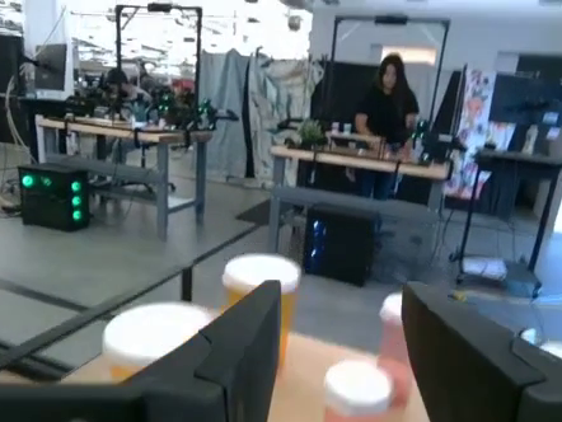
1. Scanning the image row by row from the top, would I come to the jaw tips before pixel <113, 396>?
yes
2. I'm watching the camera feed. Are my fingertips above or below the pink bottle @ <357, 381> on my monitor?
above
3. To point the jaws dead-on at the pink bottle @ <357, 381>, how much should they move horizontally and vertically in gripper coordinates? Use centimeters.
right by 1.1 centimeters, then down by 6.2 centimeters
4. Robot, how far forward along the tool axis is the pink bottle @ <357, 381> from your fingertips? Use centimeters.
3.7 centimeters
